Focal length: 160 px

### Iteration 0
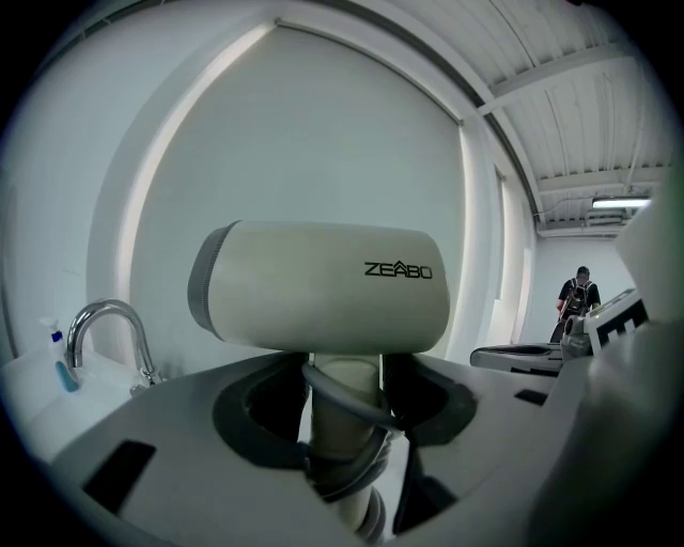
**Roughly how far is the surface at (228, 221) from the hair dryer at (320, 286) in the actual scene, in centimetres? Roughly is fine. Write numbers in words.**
forty-six centimetres


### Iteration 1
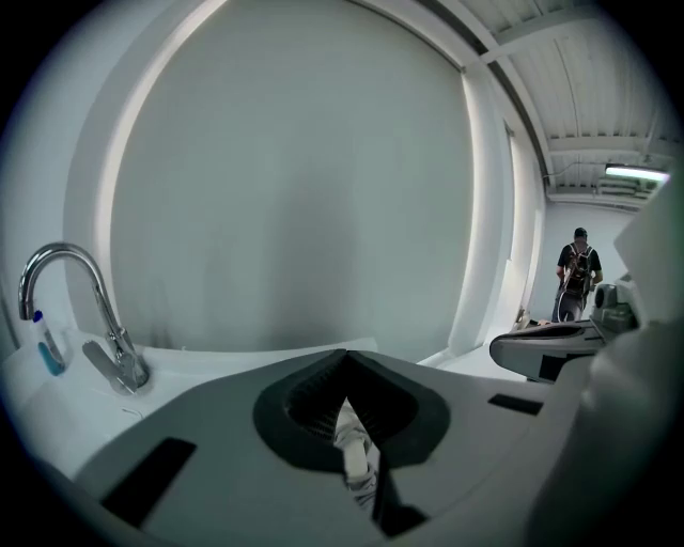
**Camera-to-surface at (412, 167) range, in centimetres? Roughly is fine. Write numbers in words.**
fifty centimetres

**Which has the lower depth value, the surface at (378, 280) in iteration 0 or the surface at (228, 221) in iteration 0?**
the surface at (378, 280) in iteration 0

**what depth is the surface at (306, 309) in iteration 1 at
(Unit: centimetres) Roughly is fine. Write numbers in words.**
forty-five centimetres

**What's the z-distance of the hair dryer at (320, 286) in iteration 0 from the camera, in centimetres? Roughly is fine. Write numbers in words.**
six centimetres

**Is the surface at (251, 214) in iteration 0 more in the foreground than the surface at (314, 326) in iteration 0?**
no

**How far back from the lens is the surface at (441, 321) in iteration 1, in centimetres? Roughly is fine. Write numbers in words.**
seventy-eight centimetres

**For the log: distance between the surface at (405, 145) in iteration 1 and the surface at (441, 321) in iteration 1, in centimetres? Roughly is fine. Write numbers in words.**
eighty-four centimetres

